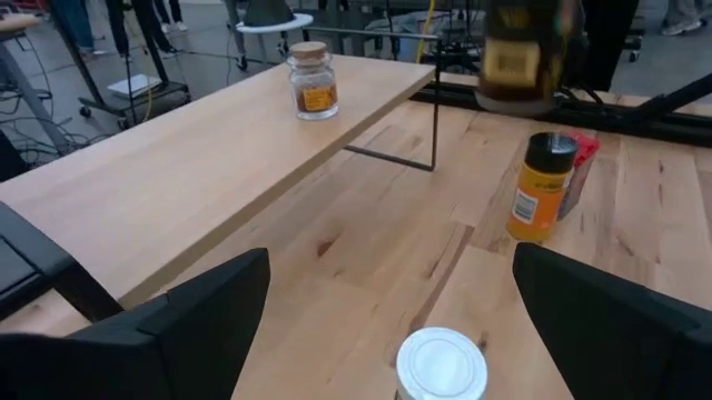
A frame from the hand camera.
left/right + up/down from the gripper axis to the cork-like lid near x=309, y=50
left 5.2cm; up 7.3cm
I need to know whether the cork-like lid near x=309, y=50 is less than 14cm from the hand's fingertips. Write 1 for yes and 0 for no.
0
